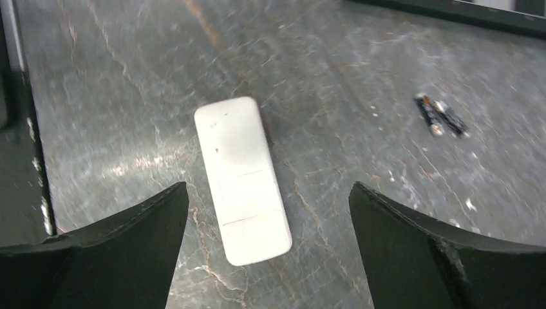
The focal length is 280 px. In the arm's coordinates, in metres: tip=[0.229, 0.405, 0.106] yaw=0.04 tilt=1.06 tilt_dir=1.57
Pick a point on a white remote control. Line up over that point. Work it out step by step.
White remote control: at (251, 215)
Going straight down, the gripper lands at: (261, 192)
Gap right in the picture ≈ -0.008 m
Gap up in the picture ≈ -0.018 m
Picture right, in the arm's axes = (cos(yaw), sin(yaw)) = (cos(0.04), sin(0.04)) = (0.999, 0.040)
Picture up, in the arm's axes = (-sin(yaw), cos(yaw)) = (-0.040, 0.999)
Move = gap right * picture right + gap up * picture up = -0.008 * (0.999, 0.040) + (-0.018) * (-0.040, 0.999) = (-0.007, -0.018) m
New position = tip + move = (0.229, 0.405) + (-0.007, -0.018) = (0.222, 0.387) m
Length of the move = sqrt((-0.007)^2 + (-0.018)^2) = 0.019 m
Lined up before moving (within 0.02 m)? 0.019 < 0.02, so yes
